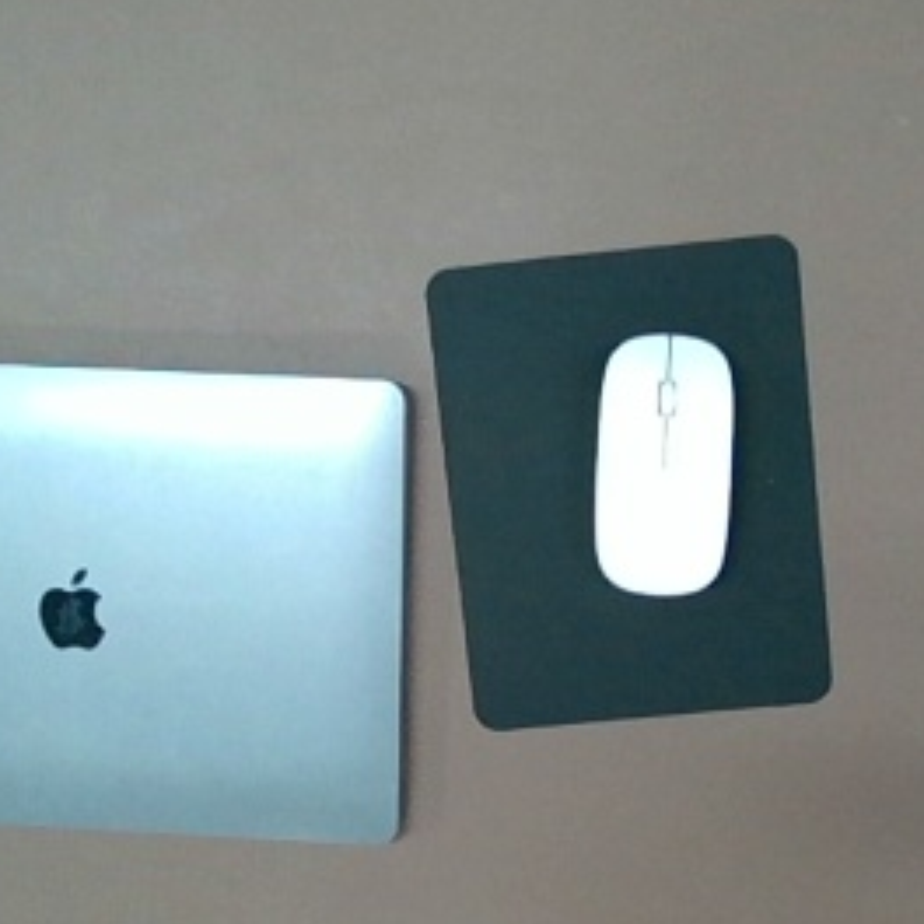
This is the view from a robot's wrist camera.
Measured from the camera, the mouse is 0.583 meters away.
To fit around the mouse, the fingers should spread 0.059 meters.
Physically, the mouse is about 0.114 meters in length.
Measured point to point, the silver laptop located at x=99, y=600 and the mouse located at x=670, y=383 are 0.276 meters apart.
